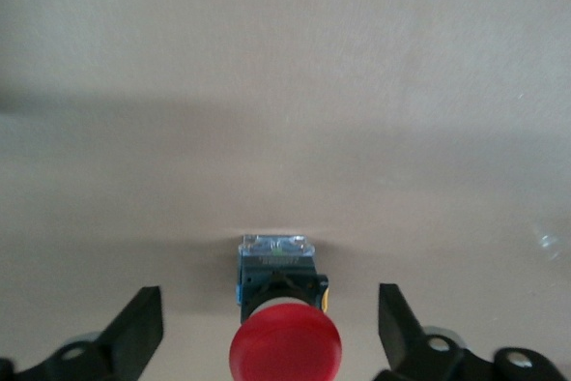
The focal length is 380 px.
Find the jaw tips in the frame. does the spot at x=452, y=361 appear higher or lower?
lower
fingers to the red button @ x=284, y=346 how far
around 4.3 cm
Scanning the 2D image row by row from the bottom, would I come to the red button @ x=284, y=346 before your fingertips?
yes
